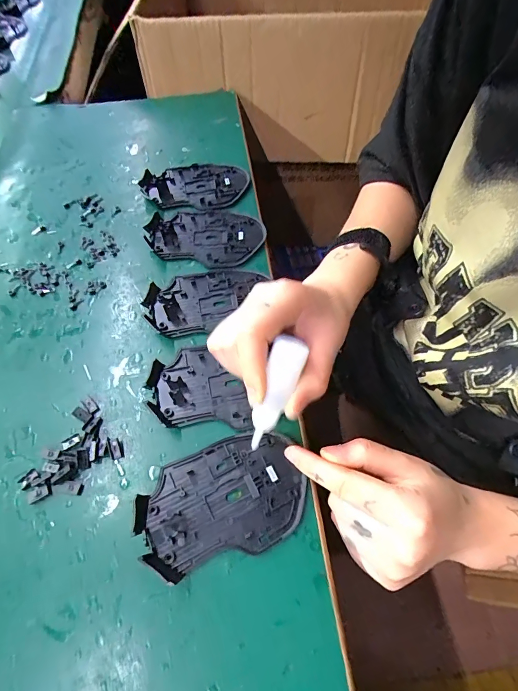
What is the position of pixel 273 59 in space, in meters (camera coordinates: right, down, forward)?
(0.020, -0.394, 0.488)

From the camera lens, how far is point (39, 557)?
0.743 ft

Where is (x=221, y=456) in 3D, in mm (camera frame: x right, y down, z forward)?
(-27, 80, 254)

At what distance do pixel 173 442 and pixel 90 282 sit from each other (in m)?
0.18

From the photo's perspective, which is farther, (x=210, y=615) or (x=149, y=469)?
(x=149, y=469)

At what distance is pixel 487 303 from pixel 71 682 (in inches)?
13.52

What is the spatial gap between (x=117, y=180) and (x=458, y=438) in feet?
1.49

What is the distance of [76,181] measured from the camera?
40.5 centimetres

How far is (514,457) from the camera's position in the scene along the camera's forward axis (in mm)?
286

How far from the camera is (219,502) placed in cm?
24.1

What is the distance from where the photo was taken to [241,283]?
12.93 inches

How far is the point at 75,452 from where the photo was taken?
255 mm

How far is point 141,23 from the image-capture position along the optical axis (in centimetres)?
45.2

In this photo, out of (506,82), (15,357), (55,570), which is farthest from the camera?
(15,357)

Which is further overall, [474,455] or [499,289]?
[474,455]

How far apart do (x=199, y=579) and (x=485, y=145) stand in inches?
12.76

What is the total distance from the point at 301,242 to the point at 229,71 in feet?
1.19

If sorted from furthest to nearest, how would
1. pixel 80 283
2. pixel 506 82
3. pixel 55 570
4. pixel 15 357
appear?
pixel 80 283 > pixel 15 357 > pixel 55 570 > pixel 506 82

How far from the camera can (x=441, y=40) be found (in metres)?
0.24

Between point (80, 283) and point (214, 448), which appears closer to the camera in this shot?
point (214, 448)

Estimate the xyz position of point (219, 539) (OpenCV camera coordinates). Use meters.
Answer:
(-0.025, 0.126, 0.230)

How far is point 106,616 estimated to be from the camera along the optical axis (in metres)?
0.21

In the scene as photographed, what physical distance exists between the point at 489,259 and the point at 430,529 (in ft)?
0.56
